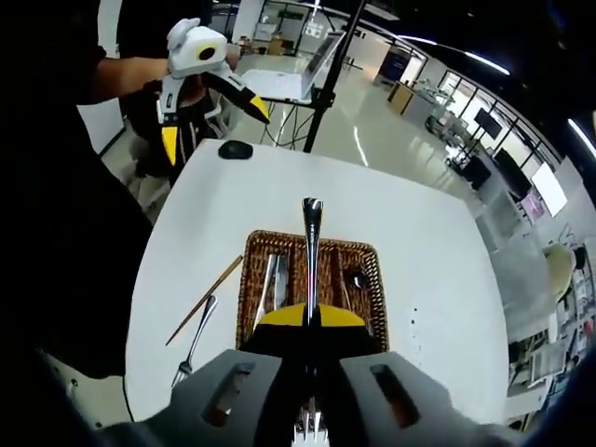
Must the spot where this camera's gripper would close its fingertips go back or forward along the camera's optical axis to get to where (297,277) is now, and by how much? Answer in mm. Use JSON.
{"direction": "forward", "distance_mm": 230}

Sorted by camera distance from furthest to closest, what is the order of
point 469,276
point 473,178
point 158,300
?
point 473,178
point 469,276
point 158,300

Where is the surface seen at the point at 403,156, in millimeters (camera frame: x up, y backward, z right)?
(949, -2736, 1489)

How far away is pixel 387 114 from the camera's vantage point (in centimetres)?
384.6

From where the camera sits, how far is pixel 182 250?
1.067 feet

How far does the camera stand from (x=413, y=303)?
0.390 metres

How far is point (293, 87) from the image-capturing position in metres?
0.572

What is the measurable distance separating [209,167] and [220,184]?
0.076 meters

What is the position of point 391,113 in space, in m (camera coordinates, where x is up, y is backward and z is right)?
(2.528, -3.991, 2.006)

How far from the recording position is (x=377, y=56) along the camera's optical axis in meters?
4.489

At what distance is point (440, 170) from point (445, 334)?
3540 mm

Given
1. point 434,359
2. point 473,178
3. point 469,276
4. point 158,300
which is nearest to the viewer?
point 158,300

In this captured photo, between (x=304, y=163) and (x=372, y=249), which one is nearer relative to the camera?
(x=372, y=249)

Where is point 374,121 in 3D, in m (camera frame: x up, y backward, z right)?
(1.811, -3.259, 1.246)

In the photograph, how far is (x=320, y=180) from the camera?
0.546 meters

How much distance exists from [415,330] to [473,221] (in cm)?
70.4

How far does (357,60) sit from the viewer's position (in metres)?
4.789

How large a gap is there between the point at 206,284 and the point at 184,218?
157 millimetres

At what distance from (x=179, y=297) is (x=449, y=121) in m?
6.243

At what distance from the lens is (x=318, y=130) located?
2.416 meters

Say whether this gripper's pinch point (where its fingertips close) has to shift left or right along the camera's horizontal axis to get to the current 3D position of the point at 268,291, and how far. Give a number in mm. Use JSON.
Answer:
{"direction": "left", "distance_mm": 83}

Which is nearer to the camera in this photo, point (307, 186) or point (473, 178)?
point (307, 186)

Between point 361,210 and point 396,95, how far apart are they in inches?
206.85

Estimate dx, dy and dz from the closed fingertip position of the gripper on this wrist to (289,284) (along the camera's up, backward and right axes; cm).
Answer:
(-6.8, -21.8, -4.8)

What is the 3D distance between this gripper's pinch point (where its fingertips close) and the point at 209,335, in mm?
262

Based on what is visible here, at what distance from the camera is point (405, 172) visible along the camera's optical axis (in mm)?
2456

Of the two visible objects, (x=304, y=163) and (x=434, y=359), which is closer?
(x=434, y=359)
